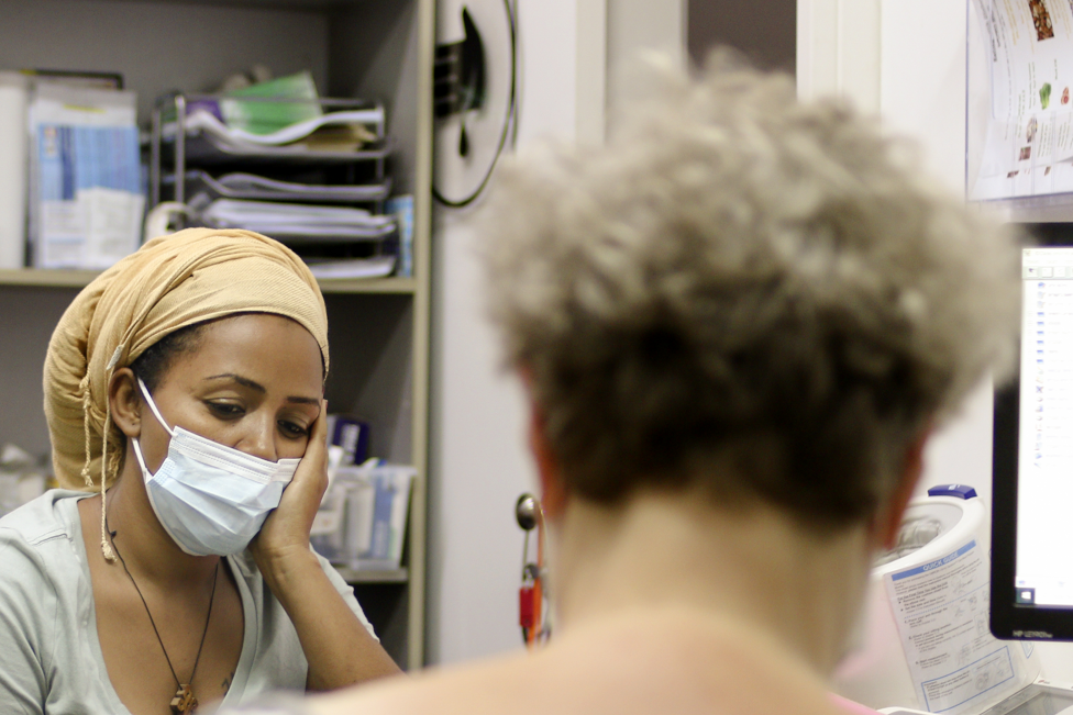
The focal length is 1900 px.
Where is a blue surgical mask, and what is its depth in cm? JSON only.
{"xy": [211, 490], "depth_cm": 153.5}
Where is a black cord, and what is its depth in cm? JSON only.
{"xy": [157, 627], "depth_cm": 153.3}
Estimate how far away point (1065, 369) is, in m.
1.455
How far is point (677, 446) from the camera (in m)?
0.959
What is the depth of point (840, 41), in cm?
177.9
